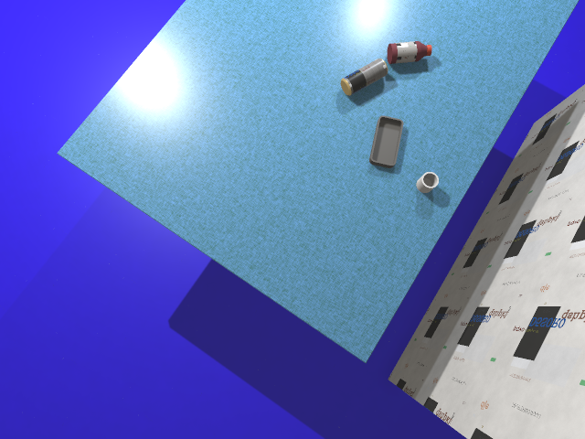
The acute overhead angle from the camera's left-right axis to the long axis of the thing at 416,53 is 6 degrees.
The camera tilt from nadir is 13 degrees.
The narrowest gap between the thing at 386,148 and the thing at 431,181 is 7.7cm.
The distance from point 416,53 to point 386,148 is 29.4cm.
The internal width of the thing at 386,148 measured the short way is 6.3cm.
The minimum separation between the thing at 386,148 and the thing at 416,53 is 17.0cm.
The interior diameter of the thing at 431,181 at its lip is 3.7cm.
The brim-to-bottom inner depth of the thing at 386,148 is 1.7cm.
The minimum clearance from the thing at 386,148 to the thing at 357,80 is 10.0cm.
